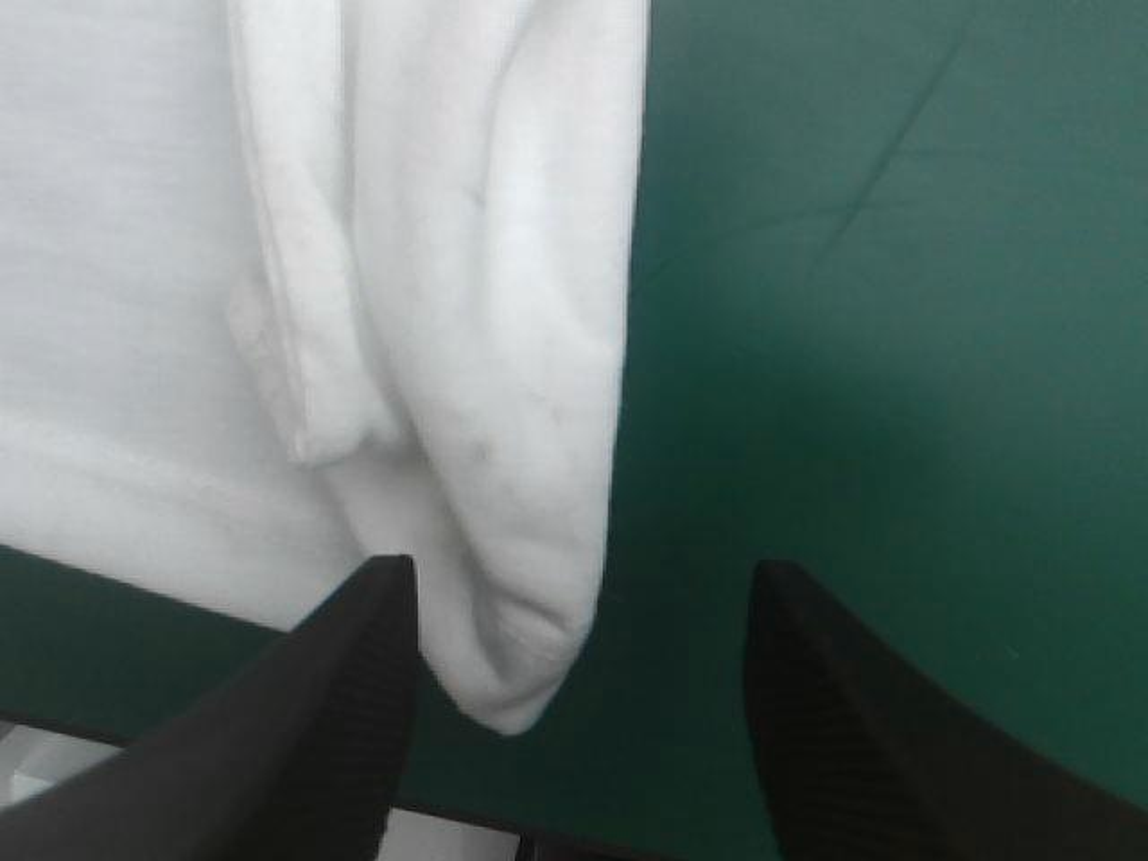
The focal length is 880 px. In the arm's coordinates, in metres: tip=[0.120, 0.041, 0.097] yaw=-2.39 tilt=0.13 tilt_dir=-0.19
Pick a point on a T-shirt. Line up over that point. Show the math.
T-shirt: pixel (485, 451)
Going straight down, the gripper lands at: (582, 615)
Gap right in the picture ~ -0.014 m
Gap up in the picture ~ 0.025 m
Picture right, in the arm's axes = (cos(yaw), sin(yaw)) = (cos(-2.39), sin(-2.39)) = (-0.731, -0.683)
Picture up, in the arm's axes = (-sin(yaw), cos(yaw)) = (0.683, -0.731)
Move = gap right * picture right + gap up * picture up = -0.014 * (-0.731, -0.683) + 0.025 * (0.683, -0.731) = (0.027, -0.009) m
Goal = tip + move = (0.120, 0.041) + (0.027, -0.009) = (0.147, 0.032) m
Length of the move = sqrt(0.027**2 + (-0.009)**2) = 0.028 m
Lined up already (within 0.02 m)? 0.028 >= 0.02, so no
